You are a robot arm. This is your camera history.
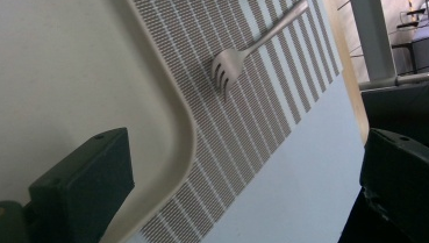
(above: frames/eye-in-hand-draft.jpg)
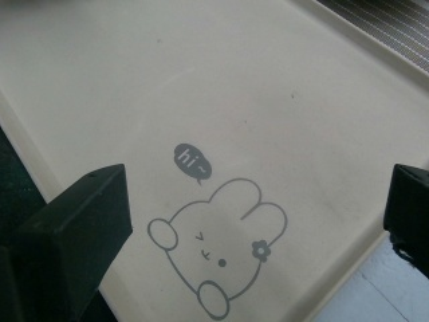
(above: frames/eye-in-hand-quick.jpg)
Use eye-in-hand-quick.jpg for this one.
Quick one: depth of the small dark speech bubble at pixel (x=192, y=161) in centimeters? 19.8 cm or so.
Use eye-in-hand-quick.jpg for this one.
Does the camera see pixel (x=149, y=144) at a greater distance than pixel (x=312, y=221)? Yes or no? yes
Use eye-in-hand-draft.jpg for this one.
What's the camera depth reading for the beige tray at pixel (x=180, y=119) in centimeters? 14.5 cm from the camera.
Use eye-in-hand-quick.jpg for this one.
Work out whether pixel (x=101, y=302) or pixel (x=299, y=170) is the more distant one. Pixel (x=299, y=170), I'd say.
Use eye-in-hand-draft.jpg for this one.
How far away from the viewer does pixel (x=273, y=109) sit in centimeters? It's about 22.0 cm away.
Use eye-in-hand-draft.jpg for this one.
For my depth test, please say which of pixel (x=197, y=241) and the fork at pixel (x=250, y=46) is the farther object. Farther: the fork at pixel (x=250, y=46)
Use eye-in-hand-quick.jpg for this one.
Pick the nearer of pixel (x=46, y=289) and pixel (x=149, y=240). The closer one is pixel (x=46, y=289).
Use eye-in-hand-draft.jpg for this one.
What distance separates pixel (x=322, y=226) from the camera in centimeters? Its depth is about 27.0 cm.
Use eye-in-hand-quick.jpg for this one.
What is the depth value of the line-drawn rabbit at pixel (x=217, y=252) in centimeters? Estimated at 17.1 cm.
